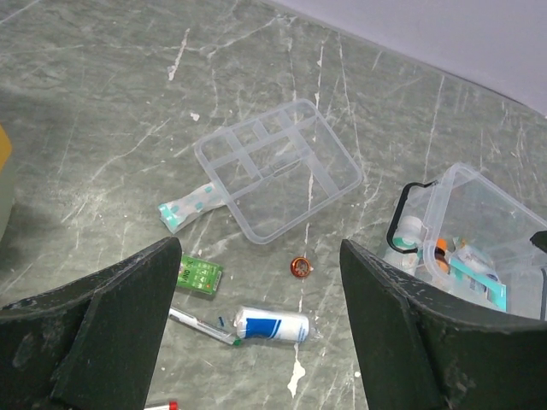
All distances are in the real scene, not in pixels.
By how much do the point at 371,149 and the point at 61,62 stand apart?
45.9 cm

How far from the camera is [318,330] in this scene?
415 millimetres

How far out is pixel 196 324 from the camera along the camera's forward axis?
364 millimetres

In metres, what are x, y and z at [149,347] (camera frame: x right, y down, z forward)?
(-0.042, 0.048, 0.115)

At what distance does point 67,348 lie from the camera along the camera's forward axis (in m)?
0.069

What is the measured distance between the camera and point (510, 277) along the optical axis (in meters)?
0.515

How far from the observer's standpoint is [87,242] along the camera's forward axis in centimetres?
36.5

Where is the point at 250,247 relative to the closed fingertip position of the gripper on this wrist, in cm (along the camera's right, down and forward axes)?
(-2.9, 3.2, 27.5)

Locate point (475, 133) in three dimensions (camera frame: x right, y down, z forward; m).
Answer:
(0.399, -0.144, 0.650)

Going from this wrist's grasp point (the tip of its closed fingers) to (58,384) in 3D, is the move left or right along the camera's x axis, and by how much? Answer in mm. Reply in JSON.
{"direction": "left", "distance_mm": 45}

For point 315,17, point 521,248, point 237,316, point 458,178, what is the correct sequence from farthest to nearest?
point 315,17
point 521,248
point 458,178
point 237,316

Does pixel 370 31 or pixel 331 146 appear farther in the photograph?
pixel 370 31

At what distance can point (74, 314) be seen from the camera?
0.071 meters

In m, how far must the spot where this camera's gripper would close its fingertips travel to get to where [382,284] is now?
0.063

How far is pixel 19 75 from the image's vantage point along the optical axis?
1.317 ft

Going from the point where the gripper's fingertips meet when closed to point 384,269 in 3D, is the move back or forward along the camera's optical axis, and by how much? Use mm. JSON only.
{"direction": "back", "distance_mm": 44}

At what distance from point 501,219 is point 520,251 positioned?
6.7 centimetres

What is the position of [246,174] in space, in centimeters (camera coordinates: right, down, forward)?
(-3.5, -4.3, 44.8)

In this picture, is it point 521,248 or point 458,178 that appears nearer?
point 458,178

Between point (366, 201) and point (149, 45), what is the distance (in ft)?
1.277

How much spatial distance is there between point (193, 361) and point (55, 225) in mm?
211

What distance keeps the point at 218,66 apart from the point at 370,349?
1.598 feet

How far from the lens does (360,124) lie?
556 mm

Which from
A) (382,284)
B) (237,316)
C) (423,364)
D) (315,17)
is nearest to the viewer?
(423,364)

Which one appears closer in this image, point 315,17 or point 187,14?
point 187,14

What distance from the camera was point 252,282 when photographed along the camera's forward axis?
16.14 inches

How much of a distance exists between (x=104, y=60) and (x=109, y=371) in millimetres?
468
